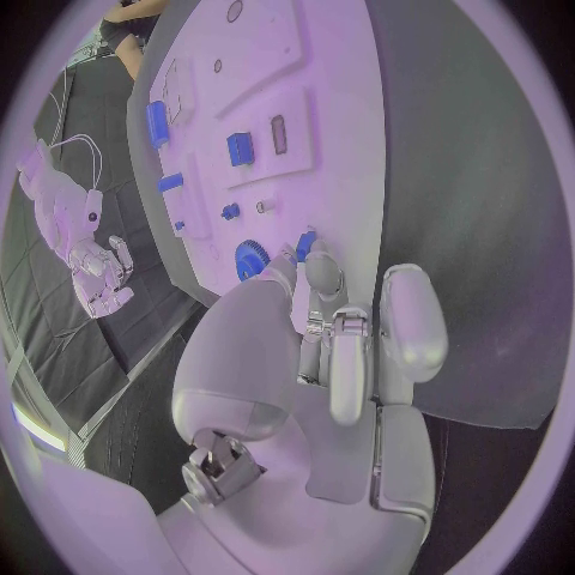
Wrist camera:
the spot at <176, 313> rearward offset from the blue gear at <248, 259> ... 111.1 cm
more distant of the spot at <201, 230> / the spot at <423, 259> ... the spot at <201, 230>
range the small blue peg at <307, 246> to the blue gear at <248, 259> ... 8.7 cm
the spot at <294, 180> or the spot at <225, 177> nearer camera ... the spot at <294, 180>
